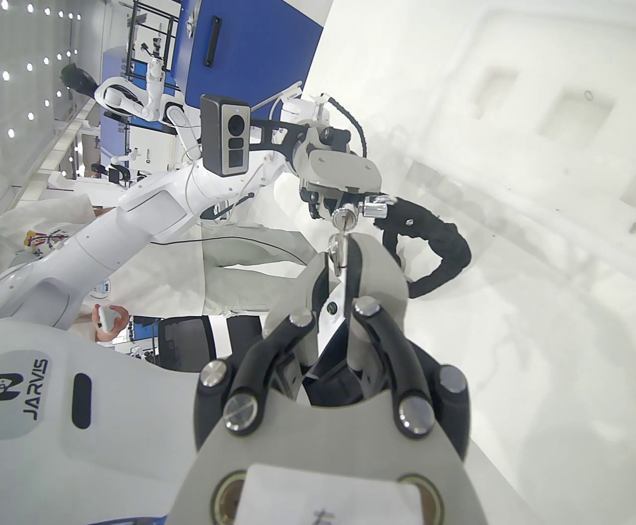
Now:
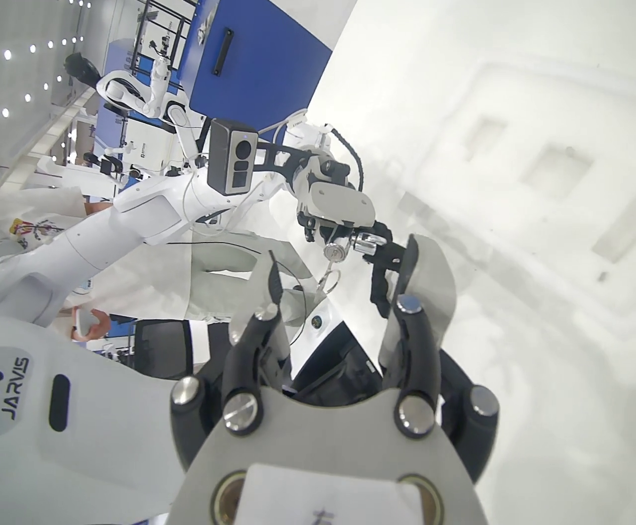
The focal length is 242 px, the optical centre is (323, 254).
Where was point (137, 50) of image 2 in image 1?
[130, 56]
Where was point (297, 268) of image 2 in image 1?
[308, 256]
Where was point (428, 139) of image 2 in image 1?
[433, 101]
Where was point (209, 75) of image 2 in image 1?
[201, 67]
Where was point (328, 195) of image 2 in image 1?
[328, 162]
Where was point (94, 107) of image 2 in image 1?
[96, 119]
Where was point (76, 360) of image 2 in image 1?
[97, 358]
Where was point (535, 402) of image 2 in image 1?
[567, 369]
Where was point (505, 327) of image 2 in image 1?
[530, 293]
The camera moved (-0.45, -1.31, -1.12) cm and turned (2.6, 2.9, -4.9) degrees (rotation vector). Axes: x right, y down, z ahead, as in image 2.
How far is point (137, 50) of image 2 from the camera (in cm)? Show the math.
In image 1: (130, 56)
Lens distortion: too large to triangulate
Depth by eye ~ 300.3 cm
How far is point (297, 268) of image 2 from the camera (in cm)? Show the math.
In image 1: (308, 256)
Lens distortion: small
Corrected for the turn = (308, 256) rotated by (-2.6, -2.9, 4.9) degrees = (295, 265)
Disparity in y = 265 - 268 = -3 px, too small to triangulate
Depth by eye ~ 121.2 cm
